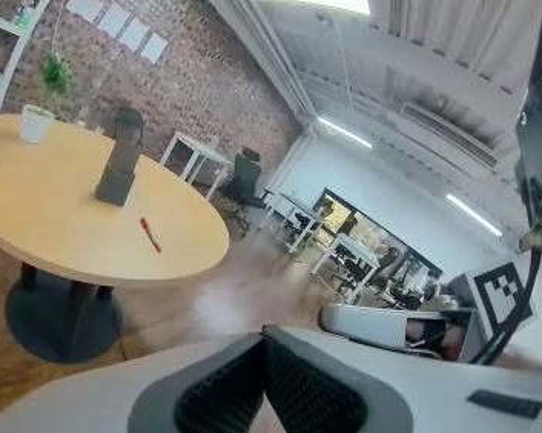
Euclidean distance the marker @ x=148, y=232 to pixel x=211, y=48	10.0 feet.
pixel x=211, y=48-to-pixel x=330, y=200 depth gap	7.2 feet.
sensor-to-pixel x=223, y=115 distance	11.6 feet.
